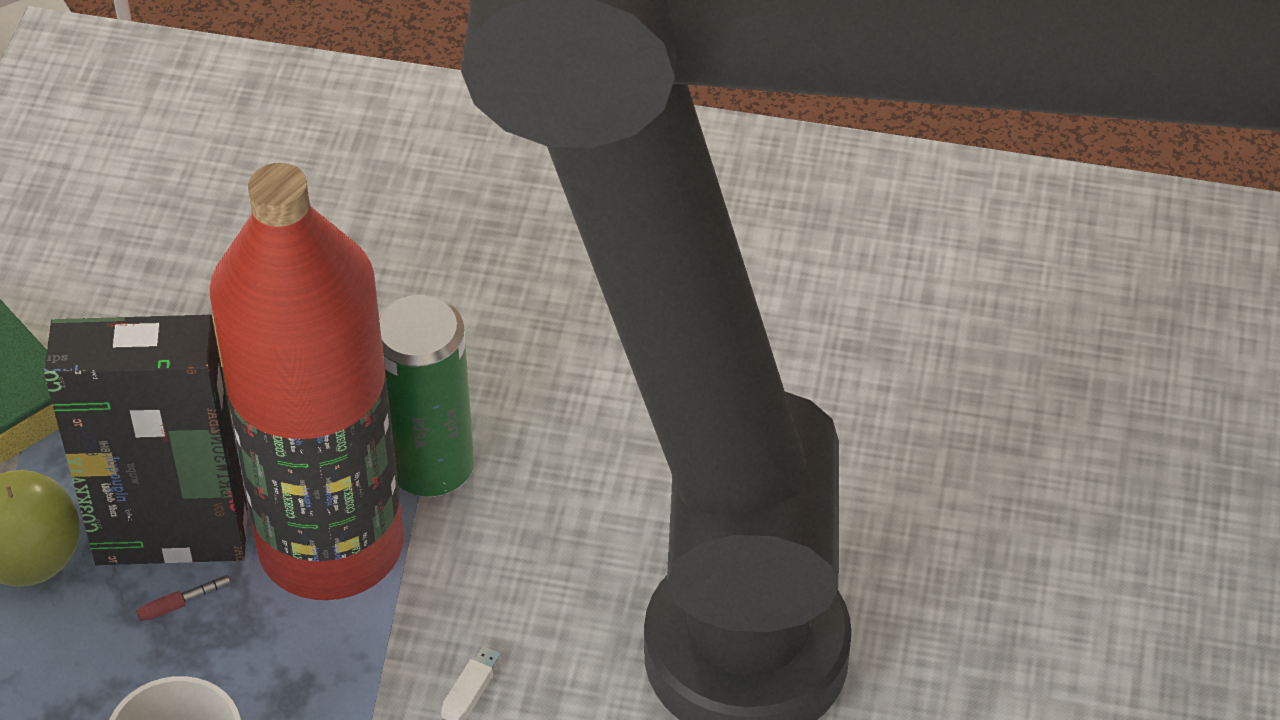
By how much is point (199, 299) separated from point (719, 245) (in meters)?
0.570

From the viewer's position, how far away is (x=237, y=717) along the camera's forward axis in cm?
144.0

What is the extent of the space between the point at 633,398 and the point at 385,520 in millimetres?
201

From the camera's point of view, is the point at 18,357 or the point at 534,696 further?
the point at 18,357

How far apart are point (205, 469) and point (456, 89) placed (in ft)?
1.400

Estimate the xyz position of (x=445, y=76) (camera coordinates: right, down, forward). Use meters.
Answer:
(-0.135, -0.196, 1.877)

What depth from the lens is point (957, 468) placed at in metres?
1.661

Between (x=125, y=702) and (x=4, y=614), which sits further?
(x=4, y=614)

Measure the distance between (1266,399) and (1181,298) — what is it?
0.094 metres

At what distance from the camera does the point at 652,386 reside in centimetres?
134.0

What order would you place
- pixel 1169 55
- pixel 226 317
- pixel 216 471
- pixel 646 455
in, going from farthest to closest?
1. pixel 646 455
2. pixel 216 471
3. pixel 226 317
4. pixel 1169 55

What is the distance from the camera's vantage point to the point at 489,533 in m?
1.629

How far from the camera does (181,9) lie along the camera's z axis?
109.72 inches

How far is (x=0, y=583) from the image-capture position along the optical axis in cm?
160.4

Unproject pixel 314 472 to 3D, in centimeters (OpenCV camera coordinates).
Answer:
(-18.0, 6.2, 150.1)

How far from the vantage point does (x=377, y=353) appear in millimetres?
1474

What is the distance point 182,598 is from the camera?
1587 millimetres

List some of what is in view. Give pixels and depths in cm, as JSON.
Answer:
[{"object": "box", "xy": [148, 438], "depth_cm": 152.0}, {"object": "USB stick", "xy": [470, 685], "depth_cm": 155.0}]
